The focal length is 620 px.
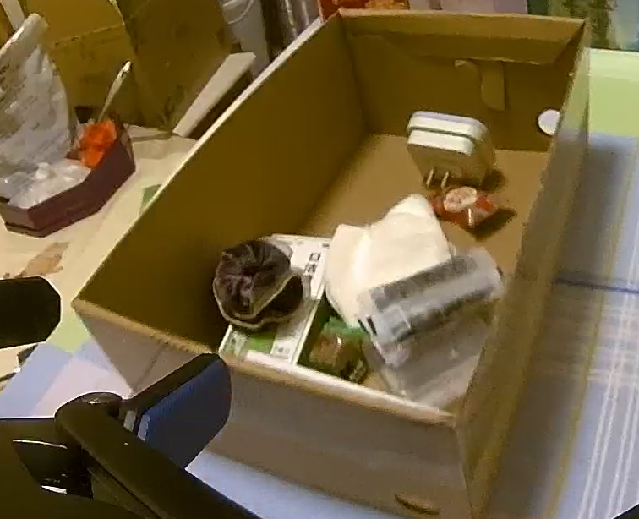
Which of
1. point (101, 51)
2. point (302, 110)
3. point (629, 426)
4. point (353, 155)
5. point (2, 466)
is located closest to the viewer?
point (2, 466)

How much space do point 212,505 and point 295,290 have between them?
33.4 centimetres

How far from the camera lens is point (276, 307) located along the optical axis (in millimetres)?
399

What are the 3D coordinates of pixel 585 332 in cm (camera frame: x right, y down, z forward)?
(16.9, 4.9, 37.9)

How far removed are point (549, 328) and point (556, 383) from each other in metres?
0.043

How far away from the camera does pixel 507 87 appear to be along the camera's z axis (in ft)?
1.550

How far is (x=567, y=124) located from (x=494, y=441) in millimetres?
189

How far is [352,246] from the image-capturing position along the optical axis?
0.428 metres

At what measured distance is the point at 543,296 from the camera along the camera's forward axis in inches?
14.19

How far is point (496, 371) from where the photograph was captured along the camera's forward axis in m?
0.267

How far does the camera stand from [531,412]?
35.2 centimetres

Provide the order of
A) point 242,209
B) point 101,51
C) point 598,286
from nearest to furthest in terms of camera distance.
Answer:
point 598,286
point 242,209
point 101,51

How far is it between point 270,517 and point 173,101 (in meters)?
1.142

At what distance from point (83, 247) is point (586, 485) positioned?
0.929 m

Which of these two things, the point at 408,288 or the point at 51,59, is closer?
the point at 408,288

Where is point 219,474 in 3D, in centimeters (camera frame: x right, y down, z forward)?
(-6.5, 13.2, 37.3)

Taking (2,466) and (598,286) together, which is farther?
(598,286)

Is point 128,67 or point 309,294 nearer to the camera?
point 309,294

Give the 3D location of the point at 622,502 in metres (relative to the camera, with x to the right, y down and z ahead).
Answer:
(0.157, 0.135, 0.295)

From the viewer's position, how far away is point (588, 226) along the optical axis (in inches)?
17.28

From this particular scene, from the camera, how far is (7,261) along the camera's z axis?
107.6 cm

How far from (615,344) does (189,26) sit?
49.63 inches

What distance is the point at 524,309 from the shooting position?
304 mm
